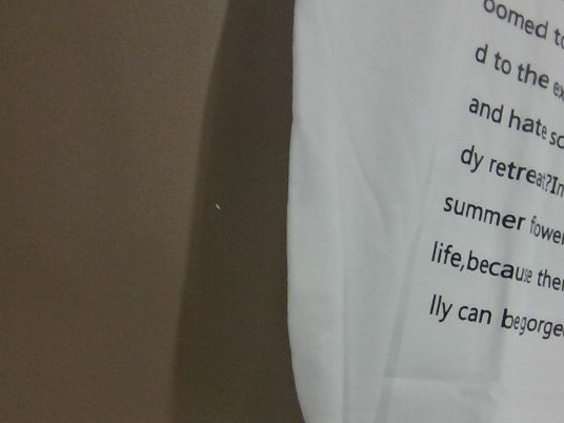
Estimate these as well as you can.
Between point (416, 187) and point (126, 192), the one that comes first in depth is point (126, 192).
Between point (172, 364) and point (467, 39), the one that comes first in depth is point (172, 364).
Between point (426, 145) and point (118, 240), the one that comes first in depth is point (118, 240).
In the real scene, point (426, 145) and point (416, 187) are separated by 1.8 centimetres, point to point.
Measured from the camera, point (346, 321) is 18.3 centimetres away.
